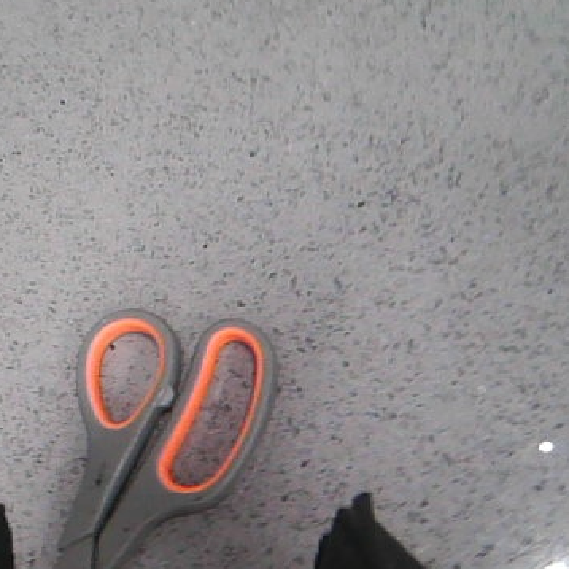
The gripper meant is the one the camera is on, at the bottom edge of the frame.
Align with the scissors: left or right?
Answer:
left
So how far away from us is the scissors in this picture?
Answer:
about 28.0 centimetres
